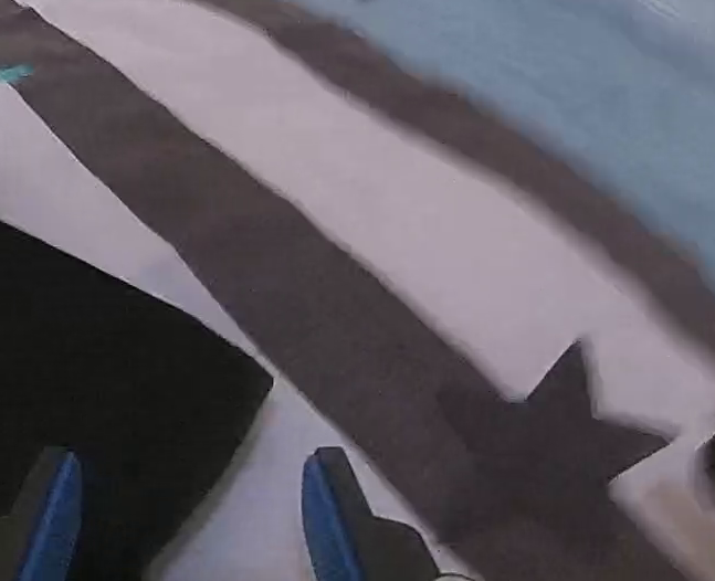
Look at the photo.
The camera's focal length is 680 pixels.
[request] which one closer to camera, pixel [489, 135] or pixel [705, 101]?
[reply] pixel [489, 135]
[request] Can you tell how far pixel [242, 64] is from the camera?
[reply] approximately 0.182 metres
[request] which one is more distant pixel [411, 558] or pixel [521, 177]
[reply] pixel [521, 177]
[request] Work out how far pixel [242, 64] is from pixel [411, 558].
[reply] approximately 0.145 metres
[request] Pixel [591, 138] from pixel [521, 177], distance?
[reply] approximately 0.032 metres
